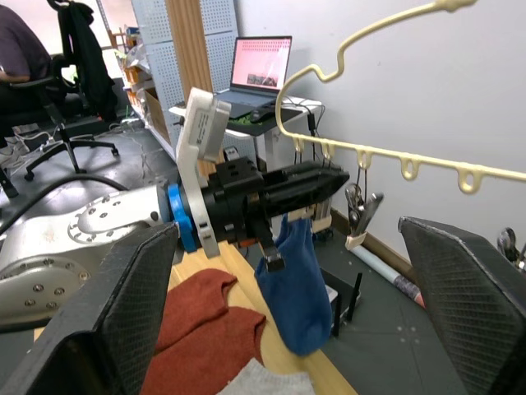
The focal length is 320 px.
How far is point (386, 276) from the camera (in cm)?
128.1
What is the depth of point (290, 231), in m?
0.294
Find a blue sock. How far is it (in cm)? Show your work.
Location: (296, 288)
Endpoints: (262, 293), (323, 278)
Span in pixels = √((323 - 262)² + (293 - 278)²) = 63 px
True span ≈ 6.9 cm
Distance = focal length × true span / span in pixels = 320 × 6.9 / 63 = 35.0 cm
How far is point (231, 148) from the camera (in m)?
0.274
